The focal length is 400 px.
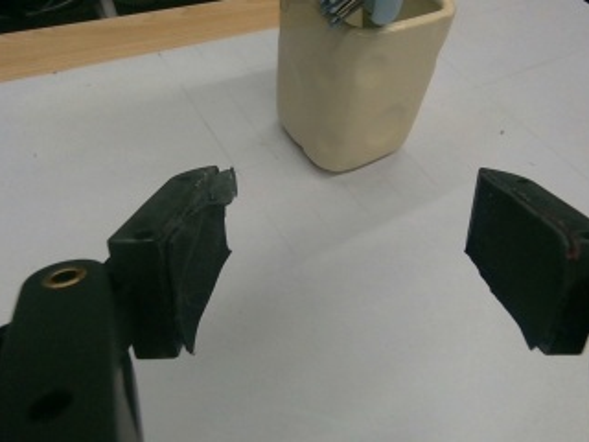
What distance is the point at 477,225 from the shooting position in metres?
0.102

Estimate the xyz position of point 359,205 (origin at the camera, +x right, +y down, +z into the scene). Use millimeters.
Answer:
(45, -11, 269)

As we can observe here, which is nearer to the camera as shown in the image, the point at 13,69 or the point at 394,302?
the point at 394,302

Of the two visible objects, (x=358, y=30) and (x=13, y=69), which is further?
(x=13, y=69)

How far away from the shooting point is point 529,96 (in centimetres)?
35.9

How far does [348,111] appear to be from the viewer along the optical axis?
228 millimetres

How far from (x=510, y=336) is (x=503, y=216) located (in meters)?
0.165

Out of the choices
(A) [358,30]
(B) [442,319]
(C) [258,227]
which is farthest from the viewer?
(C) [258,227]

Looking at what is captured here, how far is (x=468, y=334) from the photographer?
8.66 inches

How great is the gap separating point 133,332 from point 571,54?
1.688 feet

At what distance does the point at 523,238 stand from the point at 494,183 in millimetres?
17

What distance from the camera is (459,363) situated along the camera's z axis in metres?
0.210

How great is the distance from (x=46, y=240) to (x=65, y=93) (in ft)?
0.431

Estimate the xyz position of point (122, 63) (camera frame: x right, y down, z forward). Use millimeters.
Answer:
(-139, -128, 336)

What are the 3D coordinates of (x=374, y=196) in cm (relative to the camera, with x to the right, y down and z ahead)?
(5.6, -1.7, 27.5)

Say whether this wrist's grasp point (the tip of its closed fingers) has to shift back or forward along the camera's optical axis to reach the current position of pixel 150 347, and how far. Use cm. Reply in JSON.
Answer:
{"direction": "back", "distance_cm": 2.3}

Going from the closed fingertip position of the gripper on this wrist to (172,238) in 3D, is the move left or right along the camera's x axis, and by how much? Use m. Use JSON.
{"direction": "left", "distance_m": 0.037}

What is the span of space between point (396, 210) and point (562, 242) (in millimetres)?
196

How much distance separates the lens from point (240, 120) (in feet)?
1.012

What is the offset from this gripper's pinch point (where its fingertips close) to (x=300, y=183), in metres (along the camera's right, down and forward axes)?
(-0.009, -0.021, 0.169)

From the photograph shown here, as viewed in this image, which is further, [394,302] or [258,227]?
[258,227]

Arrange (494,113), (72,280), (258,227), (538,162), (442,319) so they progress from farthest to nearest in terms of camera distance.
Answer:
1. (494,113)
2. (538,162)
3. (258,227)
4. (442,319)
5. (72,280)

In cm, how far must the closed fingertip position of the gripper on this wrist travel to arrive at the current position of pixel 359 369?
13.0

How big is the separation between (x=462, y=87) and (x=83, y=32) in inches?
14.08

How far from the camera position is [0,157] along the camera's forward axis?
0.270m

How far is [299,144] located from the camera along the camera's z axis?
0.284m

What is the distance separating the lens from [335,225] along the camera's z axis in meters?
0.258
